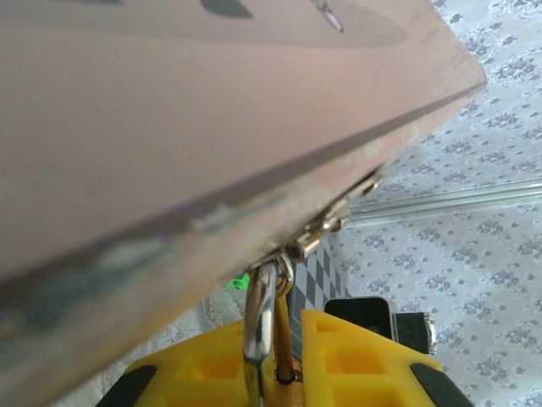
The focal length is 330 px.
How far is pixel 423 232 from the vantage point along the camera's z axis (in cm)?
74.8

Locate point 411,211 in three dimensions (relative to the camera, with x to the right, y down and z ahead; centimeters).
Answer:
(32.8, 1.9, 76.6)

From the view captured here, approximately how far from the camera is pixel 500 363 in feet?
2.011

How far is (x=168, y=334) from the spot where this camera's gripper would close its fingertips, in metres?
0.197

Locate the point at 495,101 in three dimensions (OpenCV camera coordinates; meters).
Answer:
(0.341, -0.153, 0.494)

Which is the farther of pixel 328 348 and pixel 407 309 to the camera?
pixel 407 309

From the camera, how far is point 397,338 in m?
0.184

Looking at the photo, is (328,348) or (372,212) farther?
(372,212)

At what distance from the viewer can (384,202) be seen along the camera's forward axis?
784mm

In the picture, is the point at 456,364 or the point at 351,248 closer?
the point at 456,364

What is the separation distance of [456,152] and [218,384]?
666mm

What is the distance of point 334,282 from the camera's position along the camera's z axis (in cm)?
59.6

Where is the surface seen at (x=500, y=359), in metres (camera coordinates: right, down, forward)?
(0.434, 0.292, 0.615)

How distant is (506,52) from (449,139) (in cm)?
17.4

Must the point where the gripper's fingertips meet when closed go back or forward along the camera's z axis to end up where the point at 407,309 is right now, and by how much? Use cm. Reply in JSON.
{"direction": "forward", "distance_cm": 60.9}

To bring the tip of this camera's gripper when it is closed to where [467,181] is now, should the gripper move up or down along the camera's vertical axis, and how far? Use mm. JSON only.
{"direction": "up", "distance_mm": 80}

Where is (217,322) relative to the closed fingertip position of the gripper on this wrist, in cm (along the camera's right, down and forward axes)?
(-5.3, 8.2, 23.1)

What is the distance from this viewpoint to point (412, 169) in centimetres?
66.0

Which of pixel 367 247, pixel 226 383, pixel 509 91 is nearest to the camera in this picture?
pixel 226 383

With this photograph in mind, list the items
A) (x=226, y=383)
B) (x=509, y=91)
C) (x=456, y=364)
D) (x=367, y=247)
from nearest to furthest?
(x=226, y=383) → (x=509, y=91) → (x=456, y=364) → (x=367, y=247)

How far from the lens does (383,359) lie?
0.066m

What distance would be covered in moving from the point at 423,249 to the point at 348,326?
2.419 ft

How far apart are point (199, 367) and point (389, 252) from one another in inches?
29.75

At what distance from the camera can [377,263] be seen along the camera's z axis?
76.3cm

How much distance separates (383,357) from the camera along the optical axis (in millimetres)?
66

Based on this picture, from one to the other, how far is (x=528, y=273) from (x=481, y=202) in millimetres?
167

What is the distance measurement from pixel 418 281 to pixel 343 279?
0.163 metres
